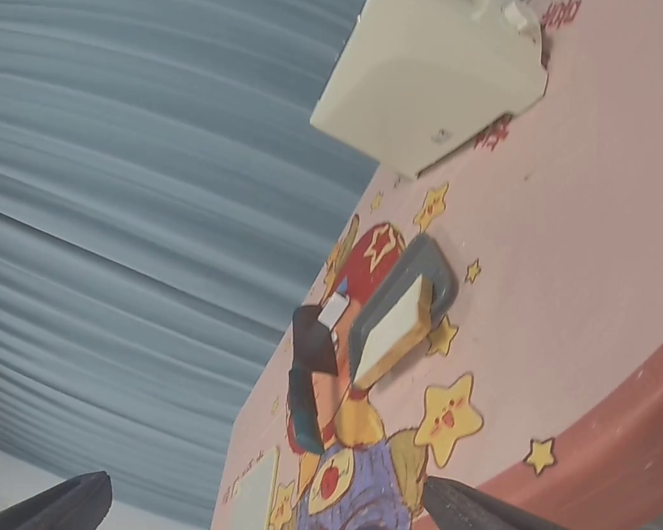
Query: Which is nearer to us in this shot, the spot at 446,383 or the spot at 15,153?
Result: The spot at 446,383
Query: Report the depth value at the spot at 342,318.
Result: 493 mm
Query: checking depth order, the spot at 337,225 or the spot at 284,17 nearer the camera?
Result: The spot at 284,17
Query: What's the extra depth of the spot at 193,401 beyond the spot at 147,143?
Result: 621 mm
